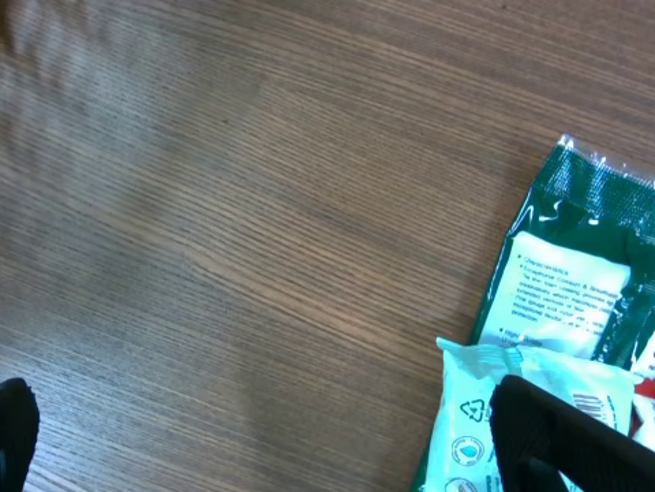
Input: How far am I from the package seen at (591, 384), measured at the fingertips?
[A] 0.17 metres
[B] 0.29 metres
Output: A
